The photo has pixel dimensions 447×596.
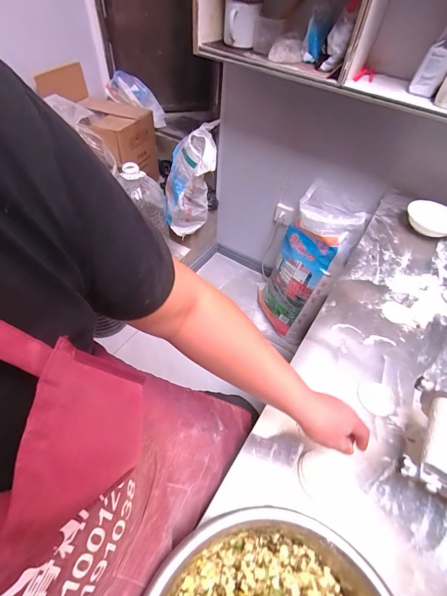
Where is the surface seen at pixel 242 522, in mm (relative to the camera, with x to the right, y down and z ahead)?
(24, 291, 380)

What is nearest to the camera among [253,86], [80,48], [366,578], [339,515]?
[366,578]

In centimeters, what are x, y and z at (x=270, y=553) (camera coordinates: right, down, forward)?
(6.1, 33.6, 38.6)

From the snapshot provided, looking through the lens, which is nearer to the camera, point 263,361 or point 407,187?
point 263,361

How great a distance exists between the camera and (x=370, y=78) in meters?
0.91

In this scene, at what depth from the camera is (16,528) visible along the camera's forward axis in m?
0.13

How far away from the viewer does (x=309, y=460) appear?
517 millimetres

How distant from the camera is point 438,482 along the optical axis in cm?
43.0

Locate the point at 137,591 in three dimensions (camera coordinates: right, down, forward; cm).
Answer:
(-10.0, 34.3, 34.3)

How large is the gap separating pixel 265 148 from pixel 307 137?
9.11 inches

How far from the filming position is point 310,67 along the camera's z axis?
0.93m

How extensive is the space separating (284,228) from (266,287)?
0.36m

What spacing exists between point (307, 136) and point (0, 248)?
1201 millimetres

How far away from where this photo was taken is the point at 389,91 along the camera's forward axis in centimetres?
88.0

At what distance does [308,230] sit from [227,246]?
0.79 m

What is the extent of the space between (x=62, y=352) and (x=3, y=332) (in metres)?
0.04

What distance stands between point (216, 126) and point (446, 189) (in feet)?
3.25

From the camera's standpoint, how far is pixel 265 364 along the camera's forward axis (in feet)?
1.27

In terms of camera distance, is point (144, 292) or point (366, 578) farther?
point (366, 578)

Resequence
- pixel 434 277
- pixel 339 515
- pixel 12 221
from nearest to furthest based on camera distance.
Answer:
pixel 12 221
pixel 339 515
pixel 434 277

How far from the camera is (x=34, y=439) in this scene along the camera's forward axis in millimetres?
157

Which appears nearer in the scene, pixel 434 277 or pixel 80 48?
pixel 434 277

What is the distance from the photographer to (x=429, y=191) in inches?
41.49
